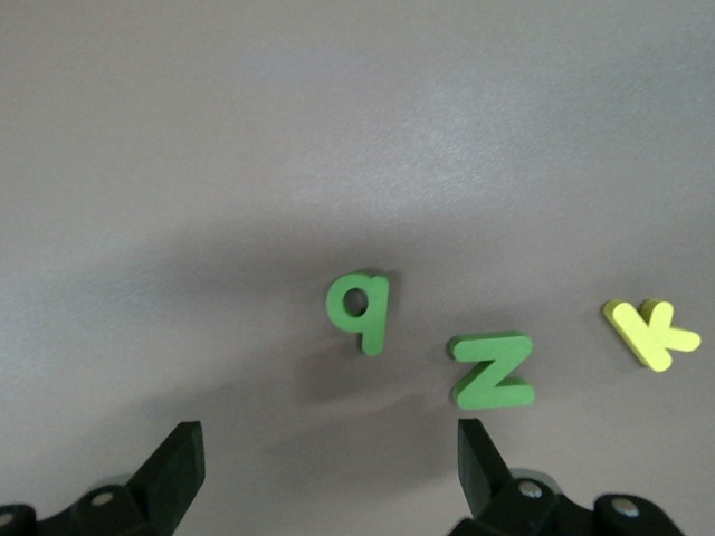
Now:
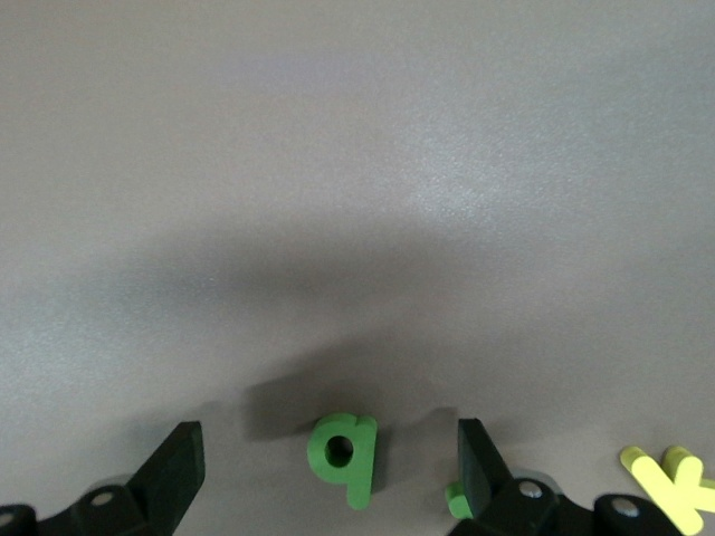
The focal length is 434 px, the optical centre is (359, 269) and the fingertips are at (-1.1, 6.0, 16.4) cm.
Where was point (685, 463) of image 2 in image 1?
[659, 308]
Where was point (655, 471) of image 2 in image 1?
[631, 315]
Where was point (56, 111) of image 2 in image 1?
out of view
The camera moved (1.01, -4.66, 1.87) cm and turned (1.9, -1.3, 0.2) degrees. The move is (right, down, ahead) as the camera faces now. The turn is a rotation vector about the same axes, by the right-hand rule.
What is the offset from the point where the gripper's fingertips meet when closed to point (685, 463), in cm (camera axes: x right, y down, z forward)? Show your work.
In image 1: (659, 308)
Lens distortion: small
Without the rotation = (659, 308) rotated by (-1.9, 1.3, -0.2) degrees = (675, 322)
Disparity in y = 322 - 463 = -141 px
Pixels from centre = 322 - 269 = 53 px
Depth = (focal length * move down - pixels from centre * move ahead) / disparity = (434 * (-4.66) - 53 * 1.87) / (-141) = (-2022.44 - 99.11) / (-141) = -2121.55 / (-141) = 15.0 cm
Right of the camera ~ 11.4 cm
Down from the camera ~ 6.8 cm
Offset = (right, down, depth) - fingertips = (11.4, 6.8, 15.0) - (-1.1, 6.0, 16.4) = (12.5, 0.8, -1.4) cm
Between the fingers? no
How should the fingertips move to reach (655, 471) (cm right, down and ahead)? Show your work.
In image 1: (631, 315)
Lens distortion: small
Without the rotation = (631, 315) rotated by (-1.9, 1.3, -0.2) degrees = (646, 329)
Disparity in y = 329 - 471 = -142 px
Pixels from centre = 329 - 269 = 60 px
Depth = (focal length * move down - pixels from centre * move ahead) / disparity = (434 * (-4.66) - 60 * 1.87) / (-142) = (-2022.44 - 112.2) / (-142) = -2134.64 / (-142) = 15.0 cm
Right of the camera = (x - centre x) * depth / focal length = (655 - 359) * 15.0 / 434 = 10.2 cm
Down from the camera = (y - centre y) * depth / focal length = (471 - 269) * 15.0 / 434 = 7.0 cm
Offset = (right, down, depth) - fingertips = (10.2, 7.0, 15.0) - (-1.1, 6.0, 16.4) = (11.3, 1.0, -1.4) cm
Between the fingers? no
